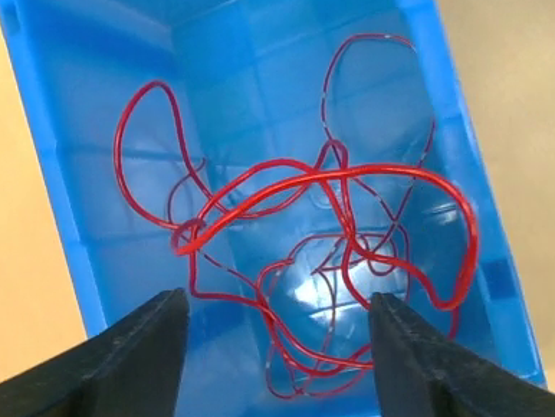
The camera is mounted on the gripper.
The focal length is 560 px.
[request] Say the depth of point <240, 243>.
A: 0.477 metres B: 0.303 metres
[reply] B
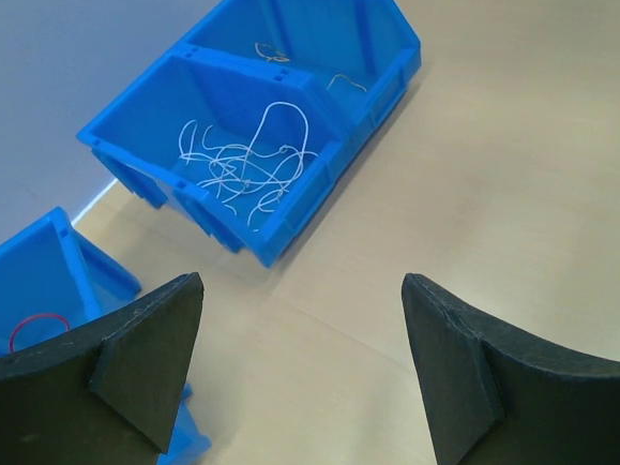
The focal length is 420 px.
[request] Say the depth of point <375, 46>.
A: 0.822 metres B: 1.373 metres C: 0.492 metres
[reply] C
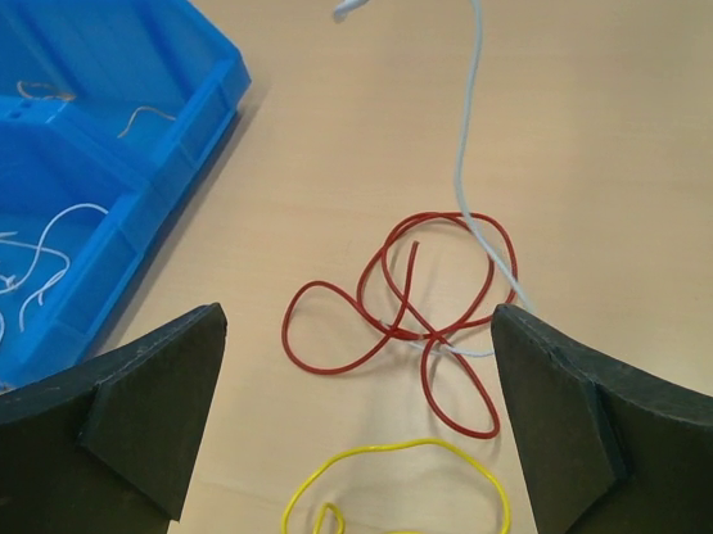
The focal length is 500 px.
[request] Say the depth of point <344, 360>.
A: 0.214 metres B: 0.309 metres
[reply] B
